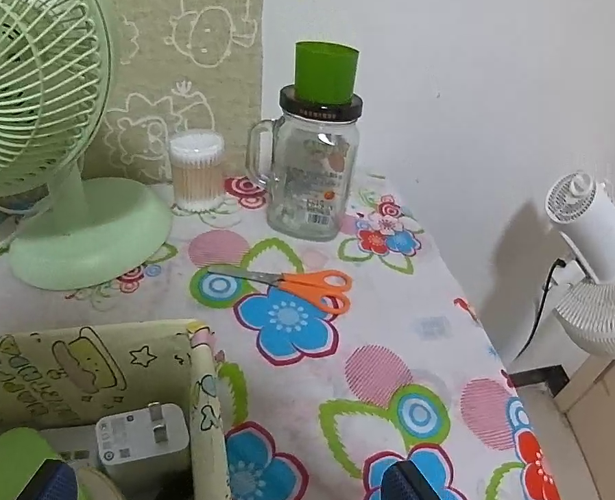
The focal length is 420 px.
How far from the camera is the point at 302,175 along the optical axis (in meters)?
0.376

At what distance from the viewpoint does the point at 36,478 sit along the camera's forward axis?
77 millimetres

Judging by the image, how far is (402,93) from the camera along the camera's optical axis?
50.8 centimetres

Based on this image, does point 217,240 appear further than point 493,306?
No

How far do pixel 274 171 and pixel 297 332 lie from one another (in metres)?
0.154

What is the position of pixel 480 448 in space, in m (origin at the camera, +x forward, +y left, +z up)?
(0.267, -0.133, -0.134)

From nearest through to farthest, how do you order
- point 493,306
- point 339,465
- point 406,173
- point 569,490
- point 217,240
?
point 339,465, point 217,240, point 406,173, point 493,306, point 569,490

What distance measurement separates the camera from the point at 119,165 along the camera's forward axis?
46.5 cm

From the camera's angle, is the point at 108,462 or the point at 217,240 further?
the point at 217,240

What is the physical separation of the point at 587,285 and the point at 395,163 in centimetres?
35.6

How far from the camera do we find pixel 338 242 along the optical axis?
428 mm

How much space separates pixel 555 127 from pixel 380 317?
50.0 cm

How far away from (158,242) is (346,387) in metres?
0.222

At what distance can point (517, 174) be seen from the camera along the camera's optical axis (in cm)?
63.5

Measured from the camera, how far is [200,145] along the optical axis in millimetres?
411

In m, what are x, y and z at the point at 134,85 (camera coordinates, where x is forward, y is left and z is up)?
(0.414, 0.176, 0.191)

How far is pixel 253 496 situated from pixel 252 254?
22.6cm

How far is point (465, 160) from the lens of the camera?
594 millimetres

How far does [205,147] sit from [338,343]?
231 mm

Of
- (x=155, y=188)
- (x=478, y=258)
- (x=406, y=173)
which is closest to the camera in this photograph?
(x=155, y=188)

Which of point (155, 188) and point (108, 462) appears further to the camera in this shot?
point (155, 188)

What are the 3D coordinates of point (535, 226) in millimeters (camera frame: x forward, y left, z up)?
(721, -433, 67)

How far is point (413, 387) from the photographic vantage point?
302mm
